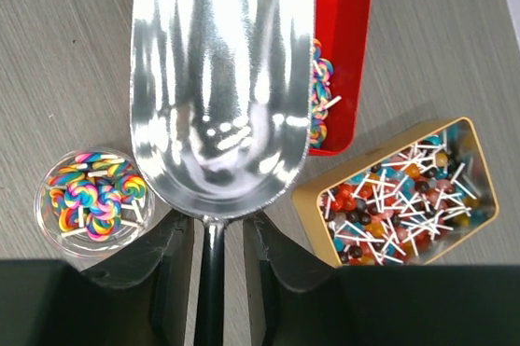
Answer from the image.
A stop to keep the candies from being dragged toward the gripper should go on which side of the candies, right or left, in the camera's view? right
If the red tray at (349, 29) must leave the photo by the nearest side, which way does it travel, right or left? right
